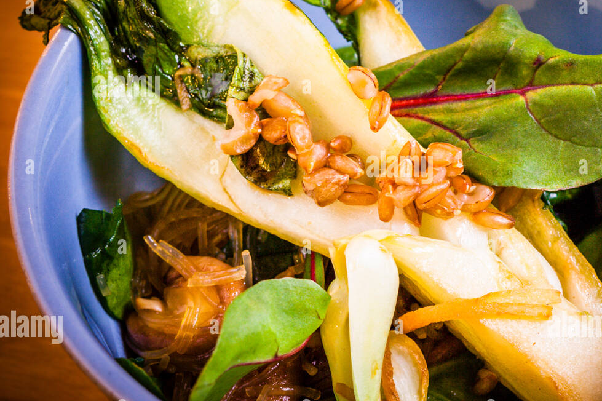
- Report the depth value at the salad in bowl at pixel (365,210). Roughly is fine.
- about 19 centimeters
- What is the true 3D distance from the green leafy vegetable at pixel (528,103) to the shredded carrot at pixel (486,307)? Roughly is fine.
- about 5 centimeters
